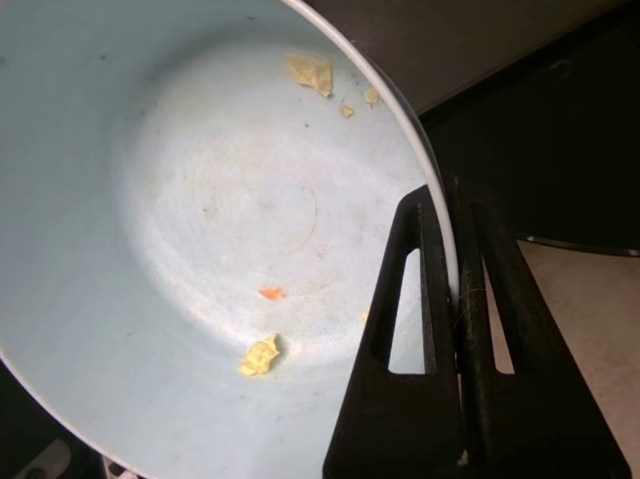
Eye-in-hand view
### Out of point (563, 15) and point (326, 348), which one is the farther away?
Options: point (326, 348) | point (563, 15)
point (563, 15)

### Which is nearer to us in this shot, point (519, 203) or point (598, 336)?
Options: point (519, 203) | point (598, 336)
point (519, 203)

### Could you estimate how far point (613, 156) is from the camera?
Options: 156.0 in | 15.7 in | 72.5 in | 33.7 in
15.7 in

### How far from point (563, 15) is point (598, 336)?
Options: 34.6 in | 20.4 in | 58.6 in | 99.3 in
20.4 in

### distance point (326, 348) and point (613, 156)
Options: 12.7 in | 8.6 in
12.7 in

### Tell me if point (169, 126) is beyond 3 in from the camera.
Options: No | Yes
Yes

